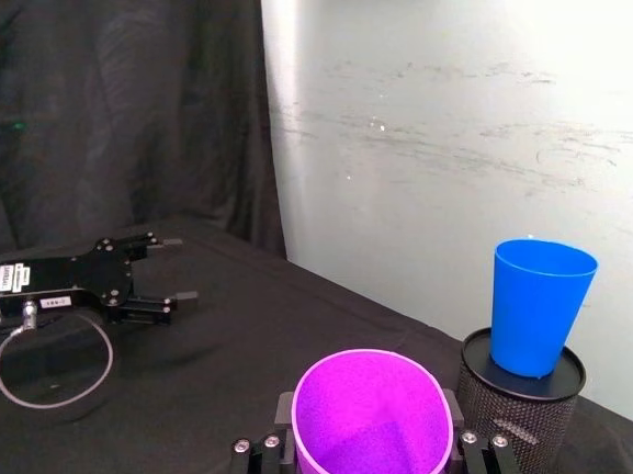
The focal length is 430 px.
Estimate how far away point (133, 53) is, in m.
0.734
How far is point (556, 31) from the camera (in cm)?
59.8
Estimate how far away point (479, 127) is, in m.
0.714
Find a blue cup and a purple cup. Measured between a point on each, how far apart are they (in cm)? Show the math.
Blue cup: at (542, 279), depth ~ 26.0 cm
Purple cup: at (370, 412), depth ~ 16.6 cm
Offset across the image ~ 12.2 cm
Depth offset = 26.0 - 16.6 = 9.4 cm
Distance = sqrt(offset across the image**2 + depth offset**2) = sqrt(12.2**2 + 9.4**2) = 15.4 cm
